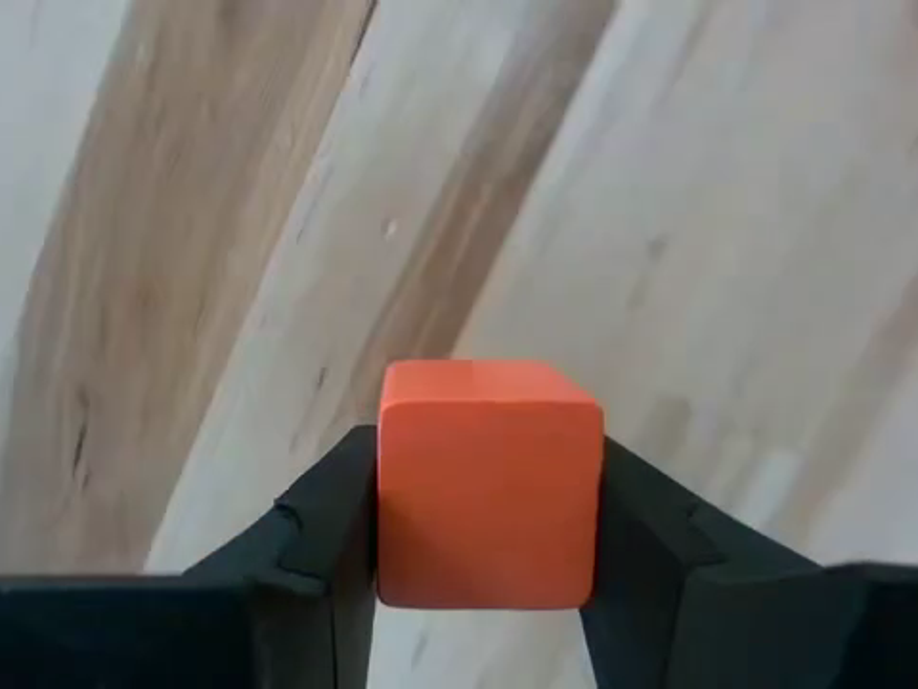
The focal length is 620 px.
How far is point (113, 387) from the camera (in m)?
0.137
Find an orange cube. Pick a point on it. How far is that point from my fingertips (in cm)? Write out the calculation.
Where the fingertips would meet: at (472, 458), depth: about 11.0 cm
Orange cube: at (482, 477), depth: about 8.2 cm
Ahead = object depth - fingertip depth = 8.2 - 11.0 = -2.8 cm
Right of the fingertips: about -0.1 cm
Down from the fingertips: about -0.2 cm
Total distance = sqrt(ahead^2 + right^2 + down^2) = sqrt((-2.8)^2 + (-0.1)^2 + (-0.2)^2) = 2.8 cm
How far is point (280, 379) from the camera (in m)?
0.138
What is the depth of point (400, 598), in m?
0.084
